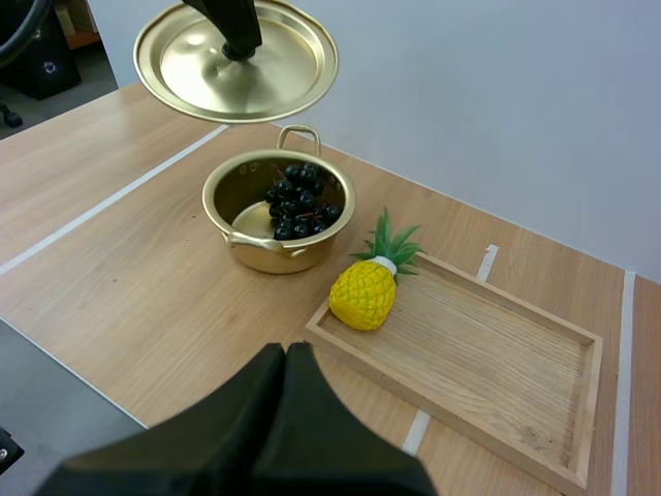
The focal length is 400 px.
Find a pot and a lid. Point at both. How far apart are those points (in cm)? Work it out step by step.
Pot: pixel (238, 186), depth ≈ 48.4 cm
Lid: pixel (187, 62), depth ≈ 33.3 cm
Offset across the image ≈ 8.0 cm
Depth offset = 48.4 − 33.3 = 15.1 cm
Straight-line distance = √(offset across the image² + depth offset²) = √(8.0² + 15.1²) = 17.1 cm
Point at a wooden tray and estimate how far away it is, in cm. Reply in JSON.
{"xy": [503, 371], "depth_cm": 38.7}
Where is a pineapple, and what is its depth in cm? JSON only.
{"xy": [362, 300], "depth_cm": 36.3}
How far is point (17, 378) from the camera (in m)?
1.019
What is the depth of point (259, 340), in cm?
39.6
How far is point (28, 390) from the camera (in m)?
1.003
